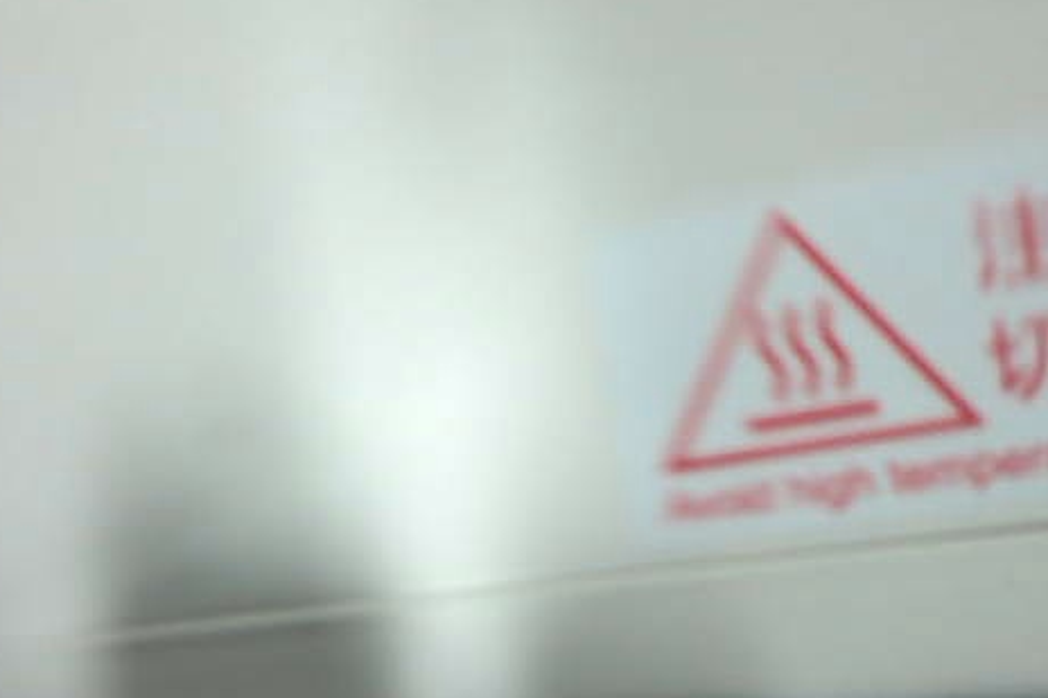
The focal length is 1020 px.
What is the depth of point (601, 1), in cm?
7.2
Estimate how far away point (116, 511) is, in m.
0.09
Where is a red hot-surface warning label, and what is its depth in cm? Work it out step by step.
Position in the image: (979, 330)
Opposite edges: (962, 163), (1003, 525)
Apparent size = sqrt((1003 - 962)^2 + (525 - 163)^2) = 364 px
True size: about 2.5 cm
Distance = focal length * true size / apparent size = 1020 * 2.5 / 364 = 7.0 cm
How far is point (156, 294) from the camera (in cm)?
8.3
